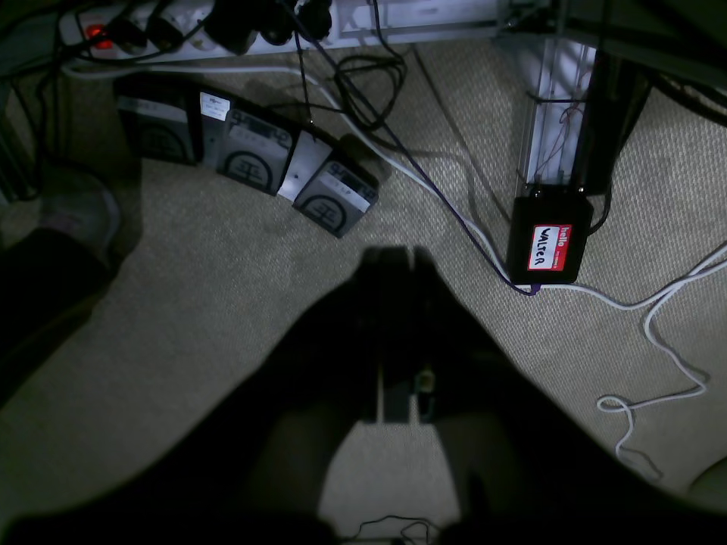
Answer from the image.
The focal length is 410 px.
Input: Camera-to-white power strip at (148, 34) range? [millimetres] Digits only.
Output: 462
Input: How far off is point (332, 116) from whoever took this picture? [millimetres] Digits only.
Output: 587
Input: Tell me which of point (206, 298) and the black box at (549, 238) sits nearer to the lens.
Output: black box at (549, 238)
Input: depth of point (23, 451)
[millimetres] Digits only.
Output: 1197
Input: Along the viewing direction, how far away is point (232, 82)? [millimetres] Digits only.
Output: 575
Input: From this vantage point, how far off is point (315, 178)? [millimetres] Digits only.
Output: 602
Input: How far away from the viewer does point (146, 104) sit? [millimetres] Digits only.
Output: 572
